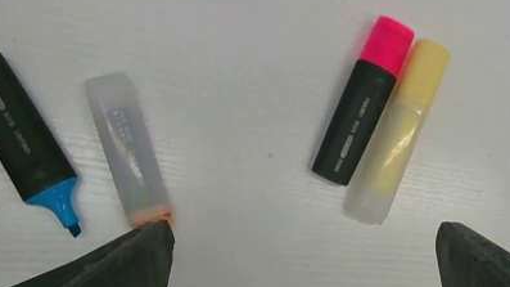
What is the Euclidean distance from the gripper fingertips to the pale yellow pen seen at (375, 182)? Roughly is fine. Approx. 6 inches
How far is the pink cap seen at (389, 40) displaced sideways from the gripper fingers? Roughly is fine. Right: 2 inches
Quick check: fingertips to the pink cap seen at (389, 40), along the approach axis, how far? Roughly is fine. Approx. 7 inches
